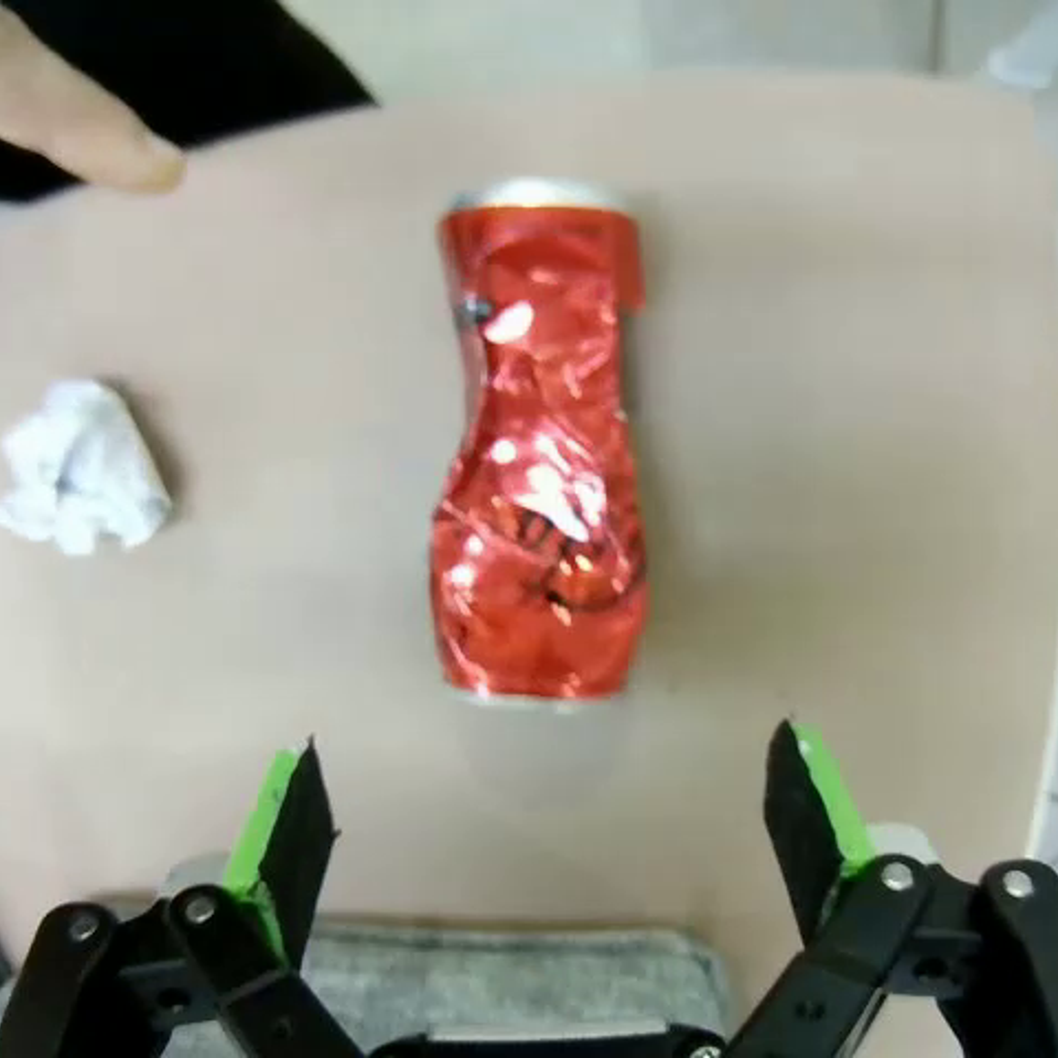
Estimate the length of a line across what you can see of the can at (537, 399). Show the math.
Actual size ≈ 12.4 cm
Edges: (537, 179), (537, 697)
Size in the image = 697 - 179 = 518 px
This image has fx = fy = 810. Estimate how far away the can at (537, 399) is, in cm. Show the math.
Depth = focal length · actual size / size in the image = 810 · 12.4 / 518 = 19.4 cm
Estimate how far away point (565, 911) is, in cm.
25.5
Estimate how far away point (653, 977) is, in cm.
22.7
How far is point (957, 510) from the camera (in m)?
0.207
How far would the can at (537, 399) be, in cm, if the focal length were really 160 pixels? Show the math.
Depth = focal length · actual size / size in the image = 160 · 12.4 / 518 = 3.8 cm
